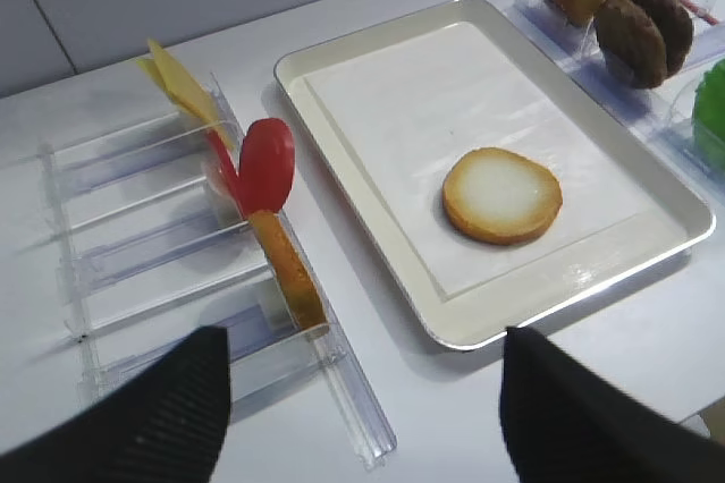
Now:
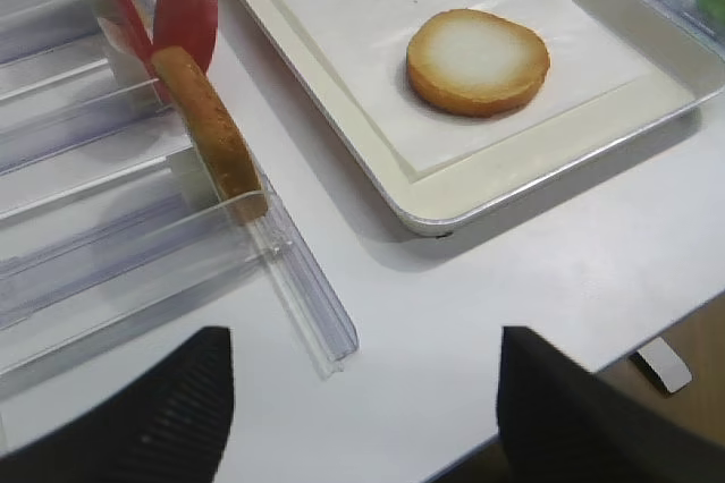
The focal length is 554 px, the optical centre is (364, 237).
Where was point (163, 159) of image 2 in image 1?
[245, 272]
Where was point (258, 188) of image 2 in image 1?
[324, 321]
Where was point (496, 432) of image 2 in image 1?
out of view
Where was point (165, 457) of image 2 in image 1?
on the gripper
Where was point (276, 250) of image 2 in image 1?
[333, 357]
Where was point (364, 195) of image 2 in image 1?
[404, 311]
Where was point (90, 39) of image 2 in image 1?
[186, 158]
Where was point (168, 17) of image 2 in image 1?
[253, 158]
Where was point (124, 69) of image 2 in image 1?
[219, 203]
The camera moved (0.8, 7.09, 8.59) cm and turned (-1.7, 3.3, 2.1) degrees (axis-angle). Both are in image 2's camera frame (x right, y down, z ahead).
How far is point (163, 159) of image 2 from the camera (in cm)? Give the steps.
Same point in image 1: (245, 272)
Lens distortion: small
Corrected for the turn = (245, 272) rotated by (1.7, -3.3, -2.1) degrees = (212, 261)
Shift in y = 261 - 159 = 102 px
Pixels from centre = 261 - 237 = 24 px
Depth = (focal length · move down - pixels from centre · move ahead) / shift = (554 · 7.09 - 24 · 8.59) / 102 = (3927.86 - 206.16) / 102 = 3721.7 / 102 = 36.5 cm
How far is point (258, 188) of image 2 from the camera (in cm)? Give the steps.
Same point in image 1: (324, 321)
Lens distortion: small
Corrected for the turn = (324, 321) rotated by (1.7, -3.3, -2.1) degrees = (295, 307)
Shift in y = 307 - 188 = 119 px
Pixels from centre = 307 - 237 = 70 px
Depth = (focal length · move down - pixels from centre · move ahead) / shift = (554 · 7.09 - 70 · 8.59) / 119 = (3927.86 - 601.3) / 119 = 3326.56 / 119 = 28.0 cm
